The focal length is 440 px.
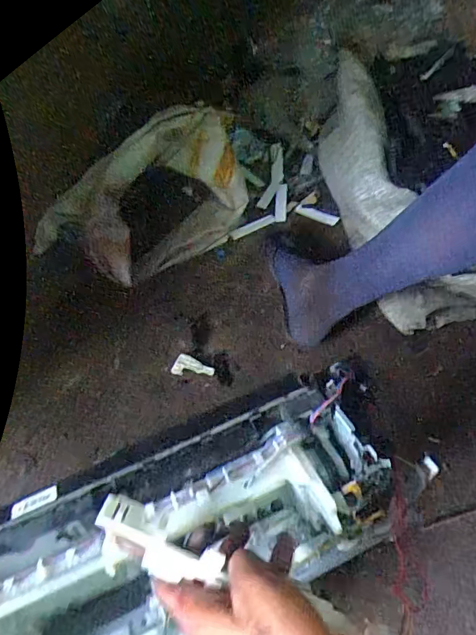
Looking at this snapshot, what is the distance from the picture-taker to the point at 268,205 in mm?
972

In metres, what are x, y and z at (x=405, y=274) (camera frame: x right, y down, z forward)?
(0.266, -0.068, 0.705)

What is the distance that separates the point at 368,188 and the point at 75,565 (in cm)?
68.3

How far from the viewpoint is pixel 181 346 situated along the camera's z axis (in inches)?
31.01

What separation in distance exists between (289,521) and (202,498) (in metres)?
0.096

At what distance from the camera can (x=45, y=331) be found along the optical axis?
2.565ft

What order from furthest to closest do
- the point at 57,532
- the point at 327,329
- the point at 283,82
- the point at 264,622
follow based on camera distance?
the point at 283,82 > the point at 327,329 > the point at 57,532 > the point at 264,622

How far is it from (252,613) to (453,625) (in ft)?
1.414

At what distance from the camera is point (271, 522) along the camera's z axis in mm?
385

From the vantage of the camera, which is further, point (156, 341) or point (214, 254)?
point (214, 254)

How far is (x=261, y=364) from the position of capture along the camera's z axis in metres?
0.755

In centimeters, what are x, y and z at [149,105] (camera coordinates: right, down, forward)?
(-17.5, -41.8, 87.1)

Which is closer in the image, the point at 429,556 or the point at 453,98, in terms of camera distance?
the point at 429,556

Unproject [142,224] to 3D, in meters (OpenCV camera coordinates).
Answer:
(-0.198, -0.193, 0.917)

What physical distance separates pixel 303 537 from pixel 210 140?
0.742m

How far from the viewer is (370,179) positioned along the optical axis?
0.754 m

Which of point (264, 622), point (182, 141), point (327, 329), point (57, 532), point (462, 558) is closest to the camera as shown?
point (264, 622)

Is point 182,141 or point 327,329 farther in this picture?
point 182,141

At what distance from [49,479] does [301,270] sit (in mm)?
518

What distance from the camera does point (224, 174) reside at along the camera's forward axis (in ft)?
2.973

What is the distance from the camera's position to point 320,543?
379mm

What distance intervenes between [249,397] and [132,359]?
0.721 feet

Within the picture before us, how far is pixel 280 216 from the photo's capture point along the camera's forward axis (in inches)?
37.87
